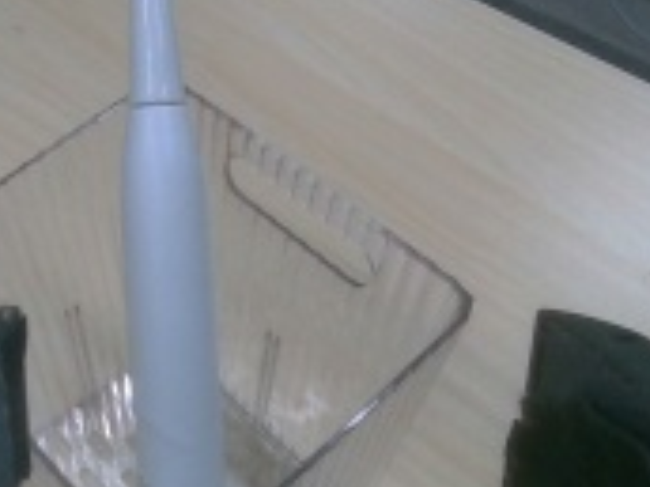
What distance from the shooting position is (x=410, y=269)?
19.8 centimetres

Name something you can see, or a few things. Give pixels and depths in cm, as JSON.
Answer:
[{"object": "container", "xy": [345, 345], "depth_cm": 23.0}, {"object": "toothbrush", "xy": [168, 266], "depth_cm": 21.2}]

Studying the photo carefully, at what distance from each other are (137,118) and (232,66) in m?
0.226

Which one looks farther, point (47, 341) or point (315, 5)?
point (315, 5)

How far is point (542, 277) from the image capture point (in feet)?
1.175

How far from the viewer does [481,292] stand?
34.8 cm

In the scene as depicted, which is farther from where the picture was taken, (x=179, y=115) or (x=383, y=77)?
(x=383, y=77)

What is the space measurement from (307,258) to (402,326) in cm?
3.2

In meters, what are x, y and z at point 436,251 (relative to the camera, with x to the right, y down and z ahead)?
(0.045, 0.004, 0.361)

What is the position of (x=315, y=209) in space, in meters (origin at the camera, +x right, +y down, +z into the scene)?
(-0.003, -0.008, 0.212)

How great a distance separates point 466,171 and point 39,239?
8.94 inches

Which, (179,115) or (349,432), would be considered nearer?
(349,432)

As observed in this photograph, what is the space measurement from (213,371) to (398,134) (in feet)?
0.719

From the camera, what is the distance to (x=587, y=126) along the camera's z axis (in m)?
0.431

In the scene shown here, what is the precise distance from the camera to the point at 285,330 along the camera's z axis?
9.78 inches

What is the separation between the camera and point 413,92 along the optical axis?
435 mm

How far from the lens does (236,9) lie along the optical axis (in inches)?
18.36

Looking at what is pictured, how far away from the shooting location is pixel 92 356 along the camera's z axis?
27.2cm
